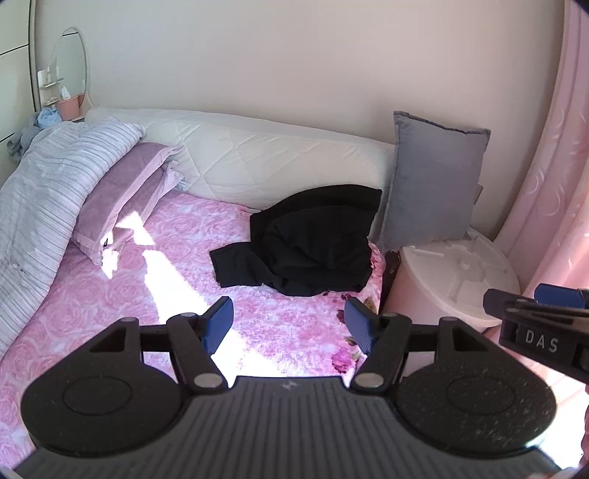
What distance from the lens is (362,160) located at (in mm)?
778

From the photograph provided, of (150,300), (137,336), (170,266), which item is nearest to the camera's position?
(137,336)

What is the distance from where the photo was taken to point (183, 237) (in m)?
0.81

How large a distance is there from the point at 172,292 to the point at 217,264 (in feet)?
0.48

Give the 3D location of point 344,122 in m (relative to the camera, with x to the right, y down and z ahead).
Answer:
(0.193, -0.394, 0.888)

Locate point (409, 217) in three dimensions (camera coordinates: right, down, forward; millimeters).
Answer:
(354, -55, 753)

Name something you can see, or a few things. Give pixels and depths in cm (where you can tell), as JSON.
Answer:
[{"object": "pink cup", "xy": [70, 107], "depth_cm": 108.0}, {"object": "striped grey duvet", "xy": [43, 191]}, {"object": "bed", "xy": [92, 298], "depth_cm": 59.7}, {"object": "white quilted headboard", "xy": [264, 162], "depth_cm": 84.0}]

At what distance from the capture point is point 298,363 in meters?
0.53

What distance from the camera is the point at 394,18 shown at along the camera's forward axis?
0.63m

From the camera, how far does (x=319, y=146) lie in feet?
2.65

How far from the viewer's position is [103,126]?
0.70 meters

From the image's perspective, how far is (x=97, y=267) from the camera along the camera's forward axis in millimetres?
669

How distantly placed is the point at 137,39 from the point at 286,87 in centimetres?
76.4

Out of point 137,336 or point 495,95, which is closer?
point 137,336

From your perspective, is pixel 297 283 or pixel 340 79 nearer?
pixel 297 283

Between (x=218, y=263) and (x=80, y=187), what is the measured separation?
468 millimetres

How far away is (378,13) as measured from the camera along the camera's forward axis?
0.63m

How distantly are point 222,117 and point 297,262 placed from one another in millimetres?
598
